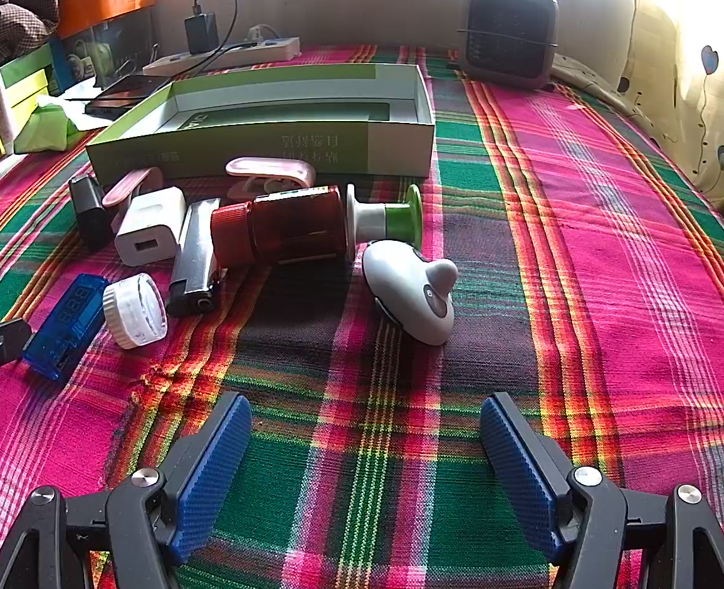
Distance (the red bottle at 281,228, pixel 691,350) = 19.6cm
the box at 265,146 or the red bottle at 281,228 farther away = the box
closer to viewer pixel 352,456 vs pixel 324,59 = pixel 352,456
